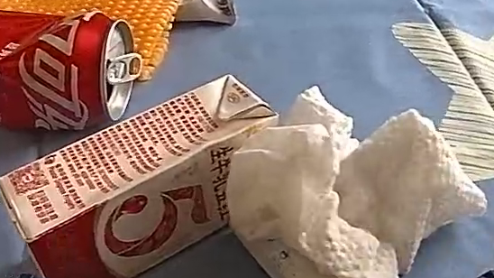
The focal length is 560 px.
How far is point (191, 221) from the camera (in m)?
0.23
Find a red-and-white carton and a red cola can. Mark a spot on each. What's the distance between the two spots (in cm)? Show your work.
Red-and-white carton: pixel (101, 210), depth: about 19.5 cm
Red cola can: pixel (5, 68), depth: about 25.5 cm
Difference across the image: about 9.1 cm
Depth difference = 25.5 - 19.5 = 6.0 cm
Straight-line distance = sqrt(difference across the image^2 + depth difference^2) = sqrt(9.1^2 + 6.0^2) = 10.9 cm
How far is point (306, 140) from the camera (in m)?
0.19
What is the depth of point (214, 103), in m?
0.24
